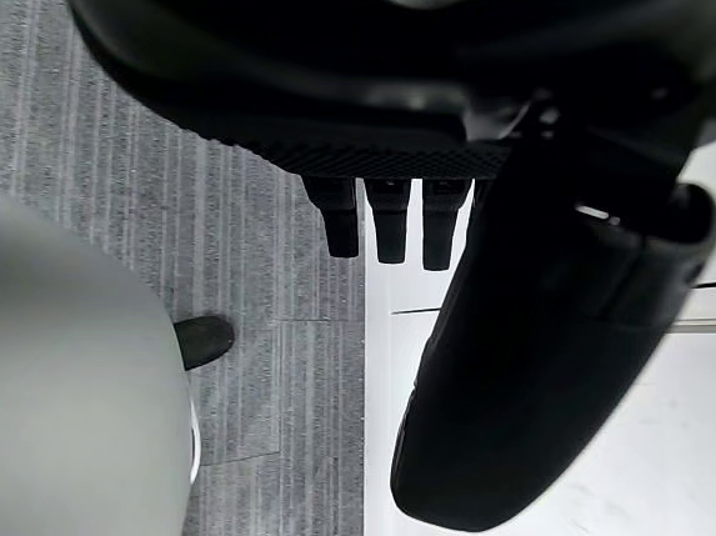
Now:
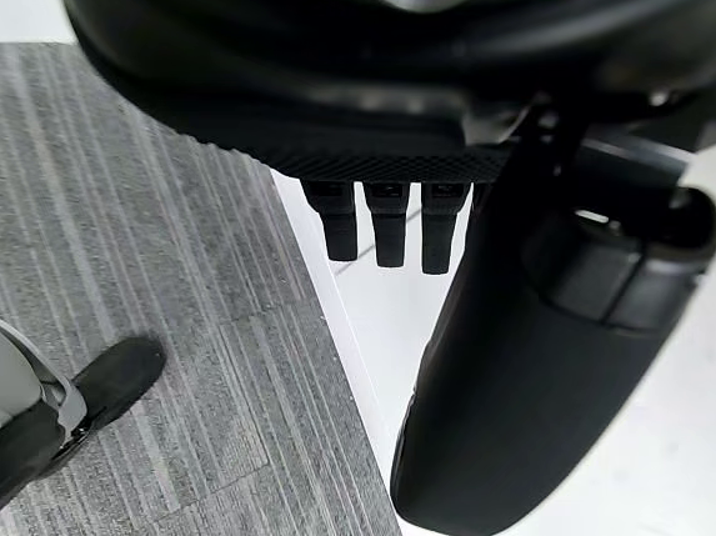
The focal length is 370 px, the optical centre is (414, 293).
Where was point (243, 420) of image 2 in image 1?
[272, 407]
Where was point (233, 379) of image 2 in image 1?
[277, 369]
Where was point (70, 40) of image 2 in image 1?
hidden
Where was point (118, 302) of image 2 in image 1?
[214, 276]
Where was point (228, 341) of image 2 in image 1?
[284, 336]
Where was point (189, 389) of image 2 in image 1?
[241, 366]
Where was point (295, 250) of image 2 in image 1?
[361, 278]
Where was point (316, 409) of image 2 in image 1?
[332, 418]
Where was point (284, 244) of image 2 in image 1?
[354, 269]
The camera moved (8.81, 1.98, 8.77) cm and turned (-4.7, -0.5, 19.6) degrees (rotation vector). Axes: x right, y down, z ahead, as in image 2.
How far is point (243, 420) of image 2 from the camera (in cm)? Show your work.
Match in image 1: (272, 407)
Lens distortion: small
Corrected for the turn = (272, 407) rotated by (4.7, 0.5, -19.6) degrees = (319, 414)
Disparity in x = 319 - 243 = 76 px
Pixels from centre = 319 - 414 = -95 px
Depth = (focal length × move right - pixels from centre × move ahead) / disparity = (370 × 8.81 - (-95) × 8.77) / 76 = (3259.7 - (-833.15)) / 76 = 4092.85 / 76 = 53.9 cm
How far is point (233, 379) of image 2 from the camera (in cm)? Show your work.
Match in image 1: (277, 369)
Lens distortion: small
Corrected for the turn = (277, 369) rotated by (4.7, 0.5, -19.6) degrees = (311, 378)
Disparity in x = 311 - 233 = 78 px
Pixels from centre = 311 - 414 = -103 px
Depth = (focal length × move right - pixels from centre × move ahead) / disparity = (370 × 8.81 - (-103) × 8.77) / 78 = (3259.7 - (-903.31)) / 78 = 4163.01 / 78 = 53.4 cm
